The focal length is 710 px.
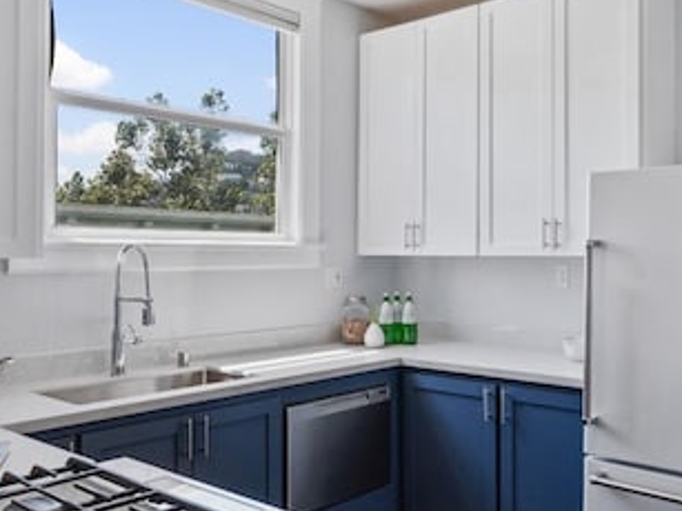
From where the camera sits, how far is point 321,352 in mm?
3407

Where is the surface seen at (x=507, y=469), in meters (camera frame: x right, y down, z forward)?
(0.66, 0.85, 2.75)

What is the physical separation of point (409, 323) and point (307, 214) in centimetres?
74

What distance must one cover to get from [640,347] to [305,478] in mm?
1395

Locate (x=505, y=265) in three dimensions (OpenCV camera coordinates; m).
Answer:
(0.83, 0.05, 3.50)

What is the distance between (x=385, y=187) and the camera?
12.1 ft

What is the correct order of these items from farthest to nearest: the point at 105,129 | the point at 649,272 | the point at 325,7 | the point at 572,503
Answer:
the point at 325,7 > the point at 105,129 > the point at 572,503 > the point at 649,272

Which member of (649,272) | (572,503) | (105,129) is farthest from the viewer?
(105,129)

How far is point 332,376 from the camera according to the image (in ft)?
9.48

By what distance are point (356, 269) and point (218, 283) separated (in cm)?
84

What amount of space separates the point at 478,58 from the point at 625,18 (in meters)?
0.73

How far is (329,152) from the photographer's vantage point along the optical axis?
3.75 m

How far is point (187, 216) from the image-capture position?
327cm

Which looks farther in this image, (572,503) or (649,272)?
(572,503)

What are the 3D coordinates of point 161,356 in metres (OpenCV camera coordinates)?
(-0.73, 0.42, 3.12)

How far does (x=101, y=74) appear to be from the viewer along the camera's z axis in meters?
3.03

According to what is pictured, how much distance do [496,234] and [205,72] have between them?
1.49m

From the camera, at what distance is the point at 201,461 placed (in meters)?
2.52

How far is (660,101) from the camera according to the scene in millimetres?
2789

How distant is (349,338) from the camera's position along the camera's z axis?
144 inches

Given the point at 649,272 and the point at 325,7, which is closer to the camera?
the point at 649,272

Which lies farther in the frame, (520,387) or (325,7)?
(325,7)

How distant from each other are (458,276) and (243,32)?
1.59 metres
